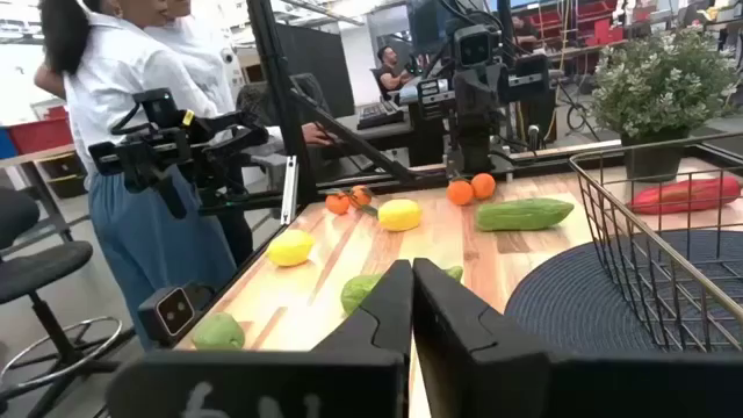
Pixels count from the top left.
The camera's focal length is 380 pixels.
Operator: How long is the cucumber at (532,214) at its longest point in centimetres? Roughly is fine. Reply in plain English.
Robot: The physical length of the cucumber at (532,214) comes to roughly 11 centimeters.
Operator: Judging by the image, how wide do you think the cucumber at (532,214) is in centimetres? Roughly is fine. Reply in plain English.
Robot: Width-wise, the cucumber at (532,214) comes in at 4 centimeters.
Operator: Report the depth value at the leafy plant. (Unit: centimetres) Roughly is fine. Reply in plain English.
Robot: The distance from the camera to the leafy plant is 49 centimeters.
